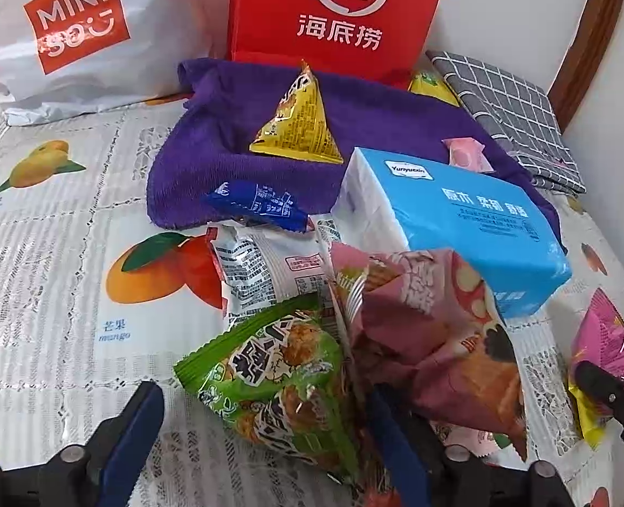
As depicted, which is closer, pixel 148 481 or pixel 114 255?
pixel 148 481

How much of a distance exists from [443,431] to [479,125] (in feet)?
1.274

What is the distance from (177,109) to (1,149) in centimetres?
18.8

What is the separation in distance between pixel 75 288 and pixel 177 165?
89 mm

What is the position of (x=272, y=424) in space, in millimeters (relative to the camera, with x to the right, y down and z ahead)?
(-12, 56, 98)

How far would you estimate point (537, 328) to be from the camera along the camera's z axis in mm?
212

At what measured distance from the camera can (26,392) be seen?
100 millimetres

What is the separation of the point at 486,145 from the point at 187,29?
1.160ft

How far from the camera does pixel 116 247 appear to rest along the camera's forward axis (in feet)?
0.541

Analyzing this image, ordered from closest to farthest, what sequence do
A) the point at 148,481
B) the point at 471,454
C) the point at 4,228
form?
the point at 471,454 < the point at 148,481 < the point at 4,228

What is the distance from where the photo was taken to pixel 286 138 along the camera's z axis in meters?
0.237

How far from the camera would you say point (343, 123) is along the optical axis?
32.4 centimetres

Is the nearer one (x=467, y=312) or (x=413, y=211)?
(x=467, y=312)

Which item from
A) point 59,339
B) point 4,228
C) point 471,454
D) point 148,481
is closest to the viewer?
point 471,454

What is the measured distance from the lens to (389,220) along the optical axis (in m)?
0.152

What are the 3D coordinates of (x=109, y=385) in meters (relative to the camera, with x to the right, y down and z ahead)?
(-0.088, 0.056, 0.117)

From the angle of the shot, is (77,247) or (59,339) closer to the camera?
(59,339)

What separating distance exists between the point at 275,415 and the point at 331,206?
149 mm

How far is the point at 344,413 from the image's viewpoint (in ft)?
0.311

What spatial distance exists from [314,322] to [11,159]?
301mm

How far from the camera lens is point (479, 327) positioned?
0.310 feet

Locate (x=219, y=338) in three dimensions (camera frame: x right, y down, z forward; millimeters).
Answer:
(-37, 35, 129)

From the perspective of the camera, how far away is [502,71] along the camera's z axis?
1.511ft
